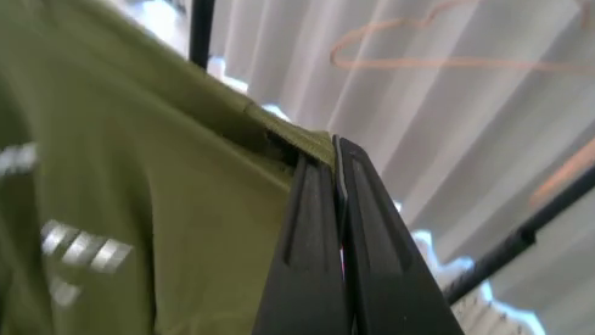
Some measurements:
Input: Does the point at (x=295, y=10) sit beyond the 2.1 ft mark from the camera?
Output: Yes.
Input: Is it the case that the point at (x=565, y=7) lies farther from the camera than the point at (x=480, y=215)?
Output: No.
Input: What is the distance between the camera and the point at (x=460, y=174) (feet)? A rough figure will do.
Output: ~4 ft.
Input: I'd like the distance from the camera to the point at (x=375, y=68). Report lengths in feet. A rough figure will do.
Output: ~4 ft.
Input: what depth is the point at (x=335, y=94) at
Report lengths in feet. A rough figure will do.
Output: ~5 ft.
